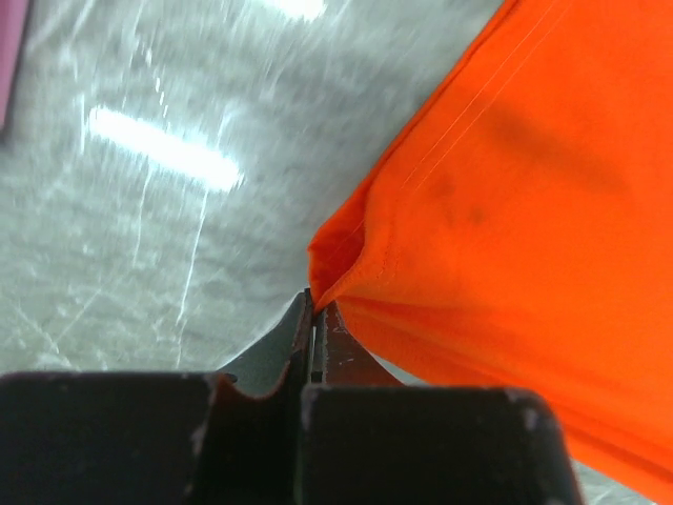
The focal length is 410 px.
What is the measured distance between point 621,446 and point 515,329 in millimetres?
96

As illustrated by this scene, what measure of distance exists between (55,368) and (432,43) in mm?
214

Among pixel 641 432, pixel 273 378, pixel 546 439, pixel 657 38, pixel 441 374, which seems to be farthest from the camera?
pixel 641 432

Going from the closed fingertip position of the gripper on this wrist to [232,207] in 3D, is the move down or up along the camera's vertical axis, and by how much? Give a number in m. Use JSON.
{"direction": "up", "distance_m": 0.037}

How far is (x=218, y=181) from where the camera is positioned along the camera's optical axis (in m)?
0.16

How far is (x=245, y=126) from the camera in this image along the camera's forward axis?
5.97 inches

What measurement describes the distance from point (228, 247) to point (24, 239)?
8.0 cm

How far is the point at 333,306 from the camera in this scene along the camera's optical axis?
0.424 ft

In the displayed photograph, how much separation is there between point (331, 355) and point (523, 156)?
119 millimetres

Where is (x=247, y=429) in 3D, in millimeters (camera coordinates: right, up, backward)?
(-10, -20, -48)

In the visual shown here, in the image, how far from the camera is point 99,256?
16.8 cm

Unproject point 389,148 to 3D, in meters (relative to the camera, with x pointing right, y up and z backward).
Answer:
(0.021, 0.041, -0.159)

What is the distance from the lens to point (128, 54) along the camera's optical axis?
138mm

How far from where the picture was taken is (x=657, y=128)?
15.6 cm

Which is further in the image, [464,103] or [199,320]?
[199,320]

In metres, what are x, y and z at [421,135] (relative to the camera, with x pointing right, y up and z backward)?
(0.033, 0.046, -0.157)

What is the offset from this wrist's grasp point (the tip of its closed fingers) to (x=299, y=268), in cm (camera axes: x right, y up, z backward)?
(-1.0, 1.2, -2.9)

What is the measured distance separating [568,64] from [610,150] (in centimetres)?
3.8

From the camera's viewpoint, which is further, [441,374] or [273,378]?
[441,374]

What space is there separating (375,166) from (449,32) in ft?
0.17

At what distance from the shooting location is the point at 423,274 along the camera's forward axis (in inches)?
6.71

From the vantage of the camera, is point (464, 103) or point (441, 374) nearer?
point (464, 103)

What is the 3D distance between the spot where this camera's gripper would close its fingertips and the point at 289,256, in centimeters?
3.4

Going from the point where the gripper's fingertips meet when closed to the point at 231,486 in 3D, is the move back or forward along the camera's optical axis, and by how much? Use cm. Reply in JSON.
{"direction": "back", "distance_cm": 10.5}

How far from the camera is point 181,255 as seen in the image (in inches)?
6.74

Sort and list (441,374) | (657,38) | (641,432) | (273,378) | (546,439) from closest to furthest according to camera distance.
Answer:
(546,439)
(273,378)
(657,38)
(441,374)
(641,432)

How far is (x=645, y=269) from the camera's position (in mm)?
179
